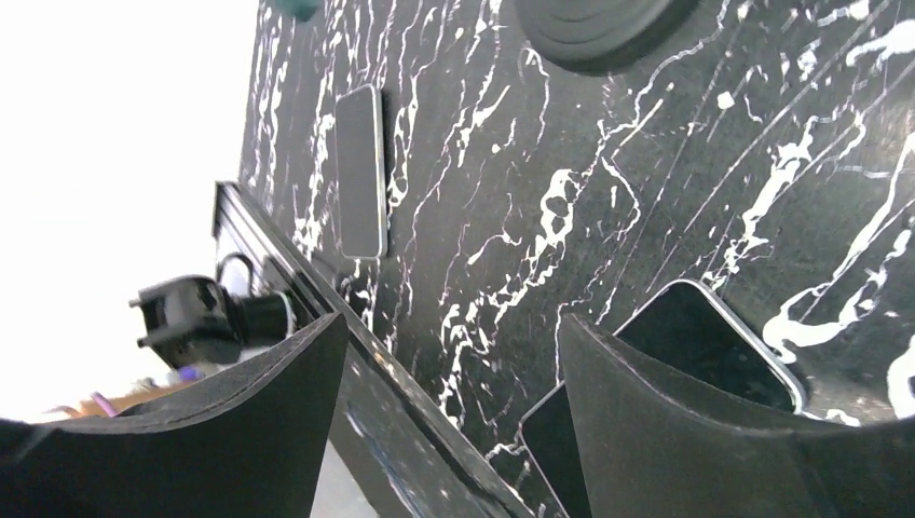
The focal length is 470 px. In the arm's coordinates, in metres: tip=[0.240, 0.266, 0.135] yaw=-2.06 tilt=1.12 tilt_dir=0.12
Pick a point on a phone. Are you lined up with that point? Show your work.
Phone: pixel (360, 186)
Where the gripper would land if it went straight down: (649, 298)
Offset right in the image ≈ -0.256 m
Offset up in the image ≈ 0.079 m
Image right, in the arm's axes = (cos(yaw), sin(yaw)) = (cos(-2.06), sin(-2.06)) = (-0.470, -0.883)
Image up, in the arm's axes = (-sin(yaw), cos(yaw)) = (0.883, -0.470)
Move = offset right * image right + offset up * image up = -0.256 * (-0.470, -0.883) + 0.079 * (0.883, -0.470) = (0.190, 0.189) m
Goal = tip + move = (0.240, 0.266) + (0.190, 0.189) = (0.430, 0.455) m
Length of the move = sqrt(0.190^2 + 0.189^2) = 0.268 m
Lined up (within 0.02 m)? 0.268 >= 0.02, so no
